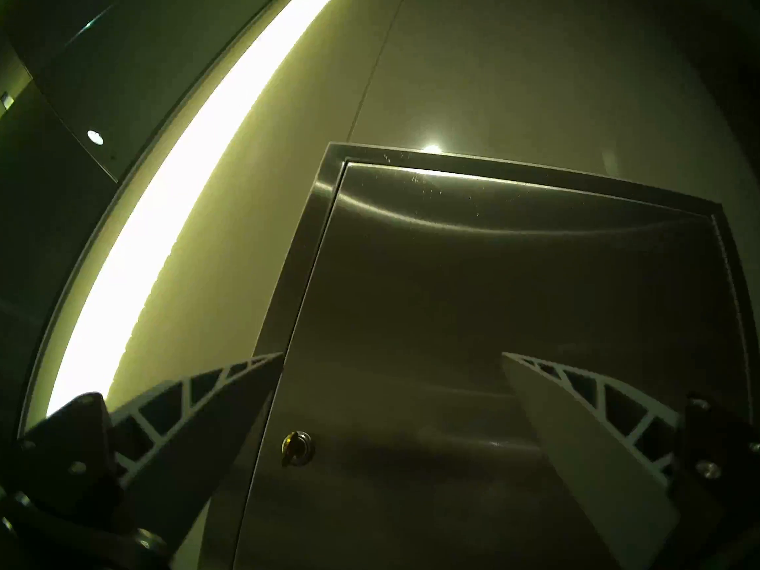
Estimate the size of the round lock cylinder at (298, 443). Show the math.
Real span ≈ 2.3 cm
Endpoints: (298, 431), (298, 466)
Span in the image = 466 - 431 = 35 px
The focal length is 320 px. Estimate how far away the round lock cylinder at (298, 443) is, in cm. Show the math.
Depth = focal length × real span / span in the image = 320 × 2.3 / 35 = 21.0 cm
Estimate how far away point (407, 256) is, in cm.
26.6
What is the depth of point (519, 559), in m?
0.166
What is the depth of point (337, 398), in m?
0.217
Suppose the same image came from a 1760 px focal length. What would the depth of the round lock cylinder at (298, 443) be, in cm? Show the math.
Depth = focal length × real span / span in the image = 1760 × 2.3 / 35 = 115.7 cm
